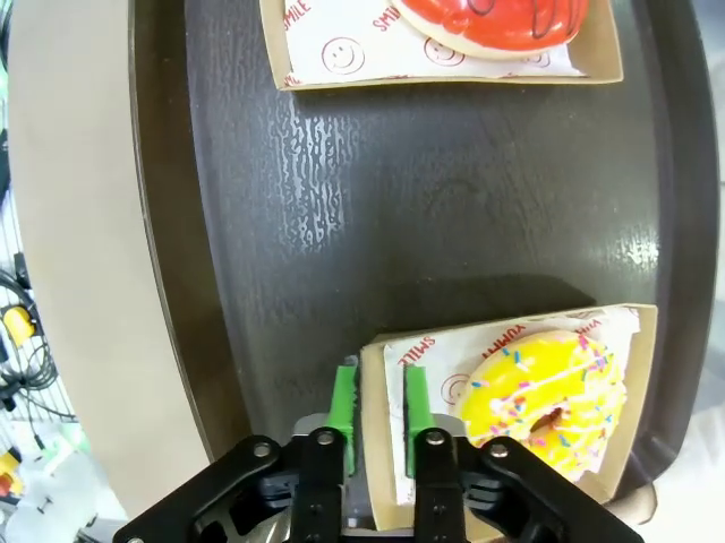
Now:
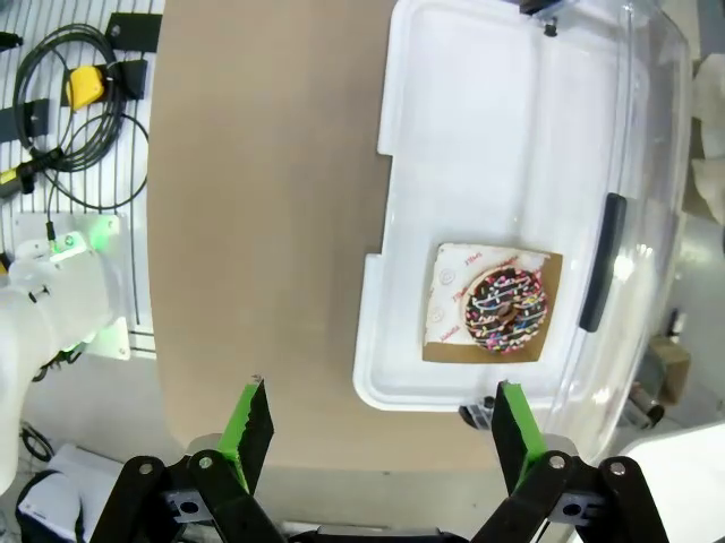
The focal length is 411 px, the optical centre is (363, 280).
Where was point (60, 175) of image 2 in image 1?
[31, 393]
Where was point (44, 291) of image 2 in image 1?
[48, 501]
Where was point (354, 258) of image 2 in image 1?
hidden
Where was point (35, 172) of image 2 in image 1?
[11, 394]
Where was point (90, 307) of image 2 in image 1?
[87, 496]
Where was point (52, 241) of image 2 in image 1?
[43, 449]
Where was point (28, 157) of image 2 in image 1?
[3, 382]
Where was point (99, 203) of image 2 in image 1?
[68, 411]
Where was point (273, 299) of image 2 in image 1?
hidden
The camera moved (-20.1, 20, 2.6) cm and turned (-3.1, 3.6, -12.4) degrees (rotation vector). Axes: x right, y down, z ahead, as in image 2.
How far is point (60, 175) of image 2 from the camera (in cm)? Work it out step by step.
Match in image 1: (31, 393)
Lens distortion: too large to triangulate
Depth by eye ~ 49.8 cm
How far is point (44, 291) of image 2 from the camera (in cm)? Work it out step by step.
Match in image 1: (48, 501)
Lens distortion: too large to triangulate
Depth by eye ~ 40.5 cm
